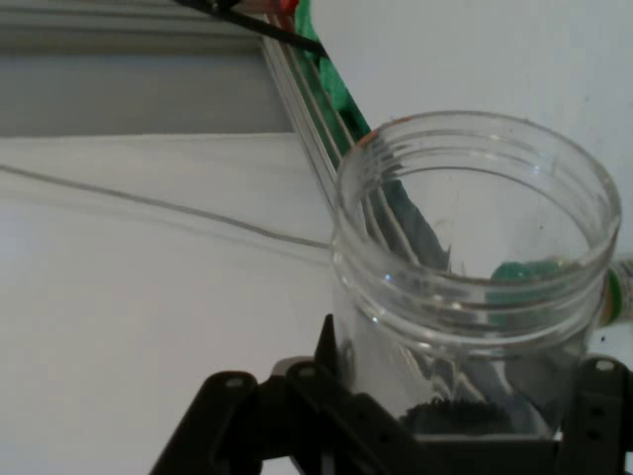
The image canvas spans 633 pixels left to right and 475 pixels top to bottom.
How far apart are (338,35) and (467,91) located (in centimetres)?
28.2

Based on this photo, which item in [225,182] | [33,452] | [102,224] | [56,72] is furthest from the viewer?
[56,72]

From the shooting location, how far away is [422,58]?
53.8 centimetres

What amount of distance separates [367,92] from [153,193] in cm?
32.9

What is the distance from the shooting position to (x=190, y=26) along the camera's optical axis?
105.1 cm

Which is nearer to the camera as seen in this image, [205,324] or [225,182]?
[205,324]

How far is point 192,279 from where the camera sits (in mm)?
718

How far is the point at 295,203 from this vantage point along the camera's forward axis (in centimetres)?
84.1

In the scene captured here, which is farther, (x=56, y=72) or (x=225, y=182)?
(x=56, y=72)

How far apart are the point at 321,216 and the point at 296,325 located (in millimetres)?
190

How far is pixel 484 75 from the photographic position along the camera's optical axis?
0.456 metres

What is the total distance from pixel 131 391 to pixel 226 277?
179mm

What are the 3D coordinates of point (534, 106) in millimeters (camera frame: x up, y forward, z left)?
(88, 407, -147)

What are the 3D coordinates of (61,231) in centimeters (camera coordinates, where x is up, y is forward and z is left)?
(0.7, 73.3, 31.0)

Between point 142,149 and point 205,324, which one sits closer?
point 205,324

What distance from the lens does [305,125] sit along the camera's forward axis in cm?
90.3

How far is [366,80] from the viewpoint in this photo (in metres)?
0.652

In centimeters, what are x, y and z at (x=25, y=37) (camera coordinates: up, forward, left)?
(32.3, 97.4, 47.0)

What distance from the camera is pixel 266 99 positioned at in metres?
1.005

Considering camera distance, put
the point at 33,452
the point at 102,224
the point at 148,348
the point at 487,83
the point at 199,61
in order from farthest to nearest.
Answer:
the point at 199,61 > the point at 102,224 > the point at 148,348 > the point at 33,452 > the point at 487,83

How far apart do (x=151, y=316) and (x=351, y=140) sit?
1.217 ft

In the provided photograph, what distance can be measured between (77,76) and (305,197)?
421 millimetres

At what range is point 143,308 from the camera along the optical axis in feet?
2.220
